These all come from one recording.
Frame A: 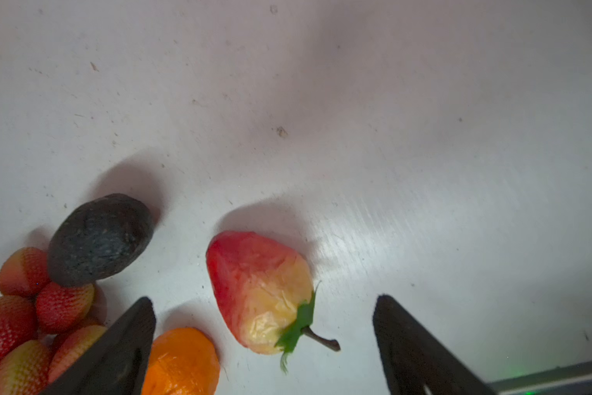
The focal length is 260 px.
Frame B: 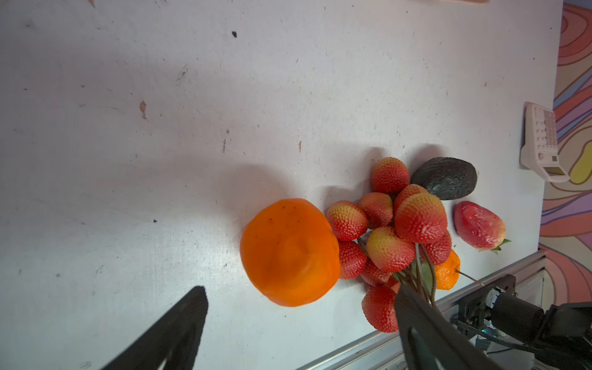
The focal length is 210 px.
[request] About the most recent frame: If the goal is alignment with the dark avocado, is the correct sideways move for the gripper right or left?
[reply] Right.
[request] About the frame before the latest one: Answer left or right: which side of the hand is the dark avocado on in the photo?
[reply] Left.
